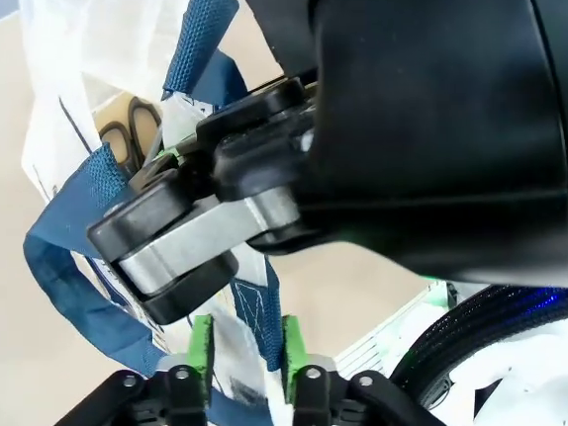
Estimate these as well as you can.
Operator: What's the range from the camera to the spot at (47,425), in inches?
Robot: Its depth is about 15.1 inches.
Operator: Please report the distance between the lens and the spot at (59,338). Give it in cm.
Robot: About 36.1 centimeters.
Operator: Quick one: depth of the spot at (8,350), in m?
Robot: Roughly 0.334 meters.
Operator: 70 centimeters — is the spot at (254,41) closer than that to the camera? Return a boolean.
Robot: True
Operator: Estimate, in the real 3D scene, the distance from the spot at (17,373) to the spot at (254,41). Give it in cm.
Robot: ~51.0 centimeters
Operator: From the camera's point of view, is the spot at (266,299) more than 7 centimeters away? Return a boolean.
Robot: True
